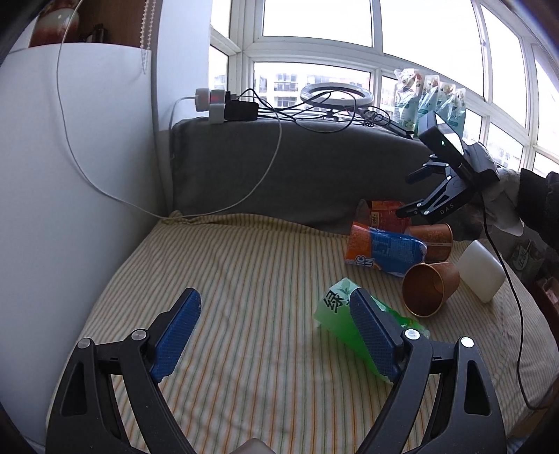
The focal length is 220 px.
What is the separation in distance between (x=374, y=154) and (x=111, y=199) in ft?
1.57

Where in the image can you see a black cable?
[510,282]

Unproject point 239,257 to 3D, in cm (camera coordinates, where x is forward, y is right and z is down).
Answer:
(32.5, -5.6, 3.8)

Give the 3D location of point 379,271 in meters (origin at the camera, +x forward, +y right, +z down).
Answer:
(0.304, 0.162, 0.060)

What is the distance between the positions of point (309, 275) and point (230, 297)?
11.3 cm

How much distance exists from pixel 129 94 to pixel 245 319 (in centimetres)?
42.8

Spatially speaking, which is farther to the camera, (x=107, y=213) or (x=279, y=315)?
(x=107, y=213)

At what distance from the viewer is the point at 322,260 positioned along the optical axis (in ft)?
1.07

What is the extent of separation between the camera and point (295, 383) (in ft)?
0.55

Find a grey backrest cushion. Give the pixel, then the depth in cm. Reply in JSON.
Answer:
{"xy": [297, 175], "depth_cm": 38.1}

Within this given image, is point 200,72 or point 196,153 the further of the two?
point 200,72

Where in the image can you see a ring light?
(335,96)

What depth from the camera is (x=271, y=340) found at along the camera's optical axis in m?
0.21

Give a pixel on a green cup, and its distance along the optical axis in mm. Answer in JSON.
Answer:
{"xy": [335, 311], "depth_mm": 193}

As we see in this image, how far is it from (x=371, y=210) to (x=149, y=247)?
39.3 cm

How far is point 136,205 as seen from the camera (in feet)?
1.19

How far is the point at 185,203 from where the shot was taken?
0.43 metres

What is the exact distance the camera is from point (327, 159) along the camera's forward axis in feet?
1.19

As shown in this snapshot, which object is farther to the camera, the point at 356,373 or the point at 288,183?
the point at 288,183

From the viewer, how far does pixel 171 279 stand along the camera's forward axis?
0.27 metres

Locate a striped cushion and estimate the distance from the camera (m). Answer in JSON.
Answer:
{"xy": [227, 279], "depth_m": 0.284}

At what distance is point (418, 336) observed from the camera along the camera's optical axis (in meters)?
0.07

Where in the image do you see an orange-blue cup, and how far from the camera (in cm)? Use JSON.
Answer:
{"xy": [384, 250], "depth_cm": 27.1}
